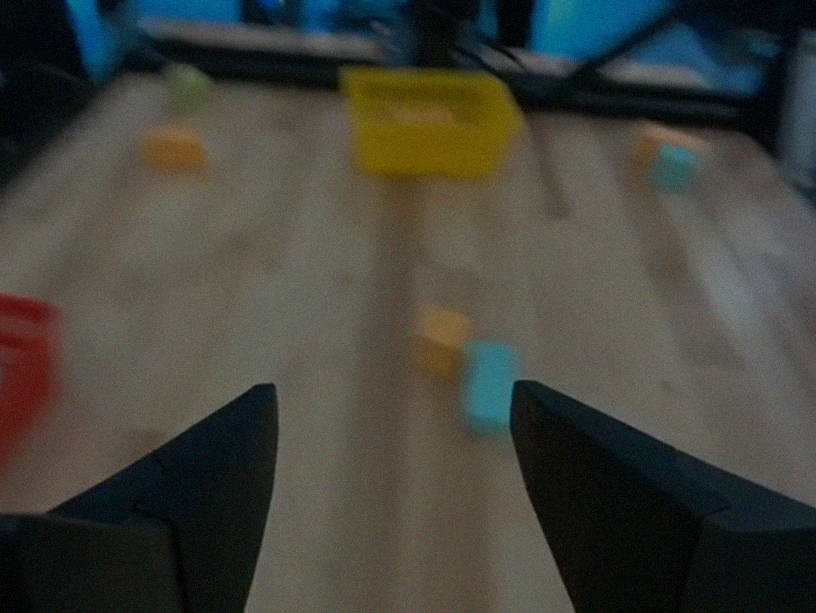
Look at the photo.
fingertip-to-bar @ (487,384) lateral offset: right by 2.9 inches
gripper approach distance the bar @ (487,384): 7.8 inches
